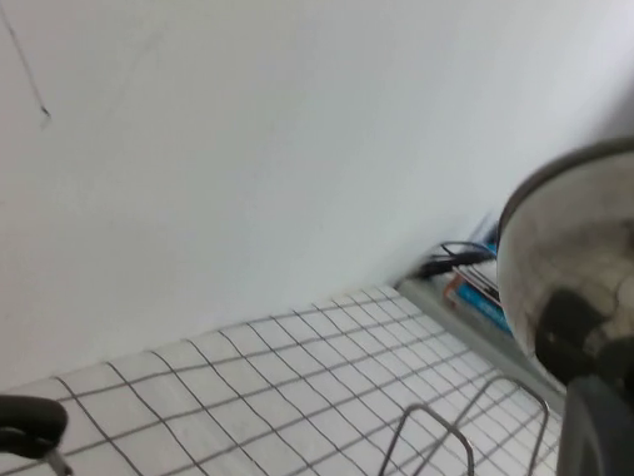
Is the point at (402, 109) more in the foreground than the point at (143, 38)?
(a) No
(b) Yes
a
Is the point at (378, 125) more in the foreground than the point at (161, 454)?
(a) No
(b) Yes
a
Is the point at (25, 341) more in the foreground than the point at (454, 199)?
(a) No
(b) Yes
b
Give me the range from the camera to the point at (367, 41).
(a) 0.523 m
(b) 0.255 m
a
